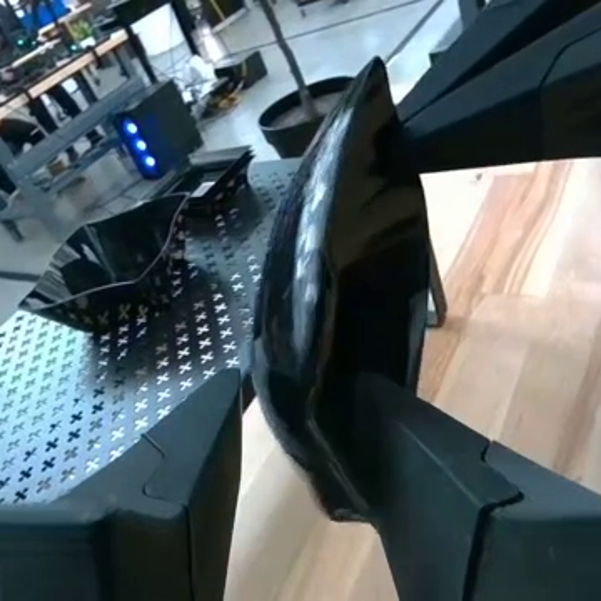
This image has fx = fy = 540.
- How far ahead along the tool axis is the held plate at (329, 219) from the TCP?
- 0.006 m.
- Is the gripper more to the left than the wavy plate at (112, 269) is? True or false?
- False.
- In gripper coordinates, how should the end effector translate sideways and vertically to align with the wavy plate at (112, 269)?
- Left 0.102 m, down 0.039 m.
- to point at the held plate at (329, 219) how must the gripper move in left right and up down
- Right 0.004 m, up 0.036 m.
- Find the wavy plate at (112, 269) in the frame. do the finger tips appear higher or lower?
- Lower.
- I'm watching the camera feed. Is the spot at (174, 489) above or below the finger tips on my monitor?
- Below.
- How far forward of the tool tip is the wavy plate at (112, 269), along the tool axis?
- 0.230 m.
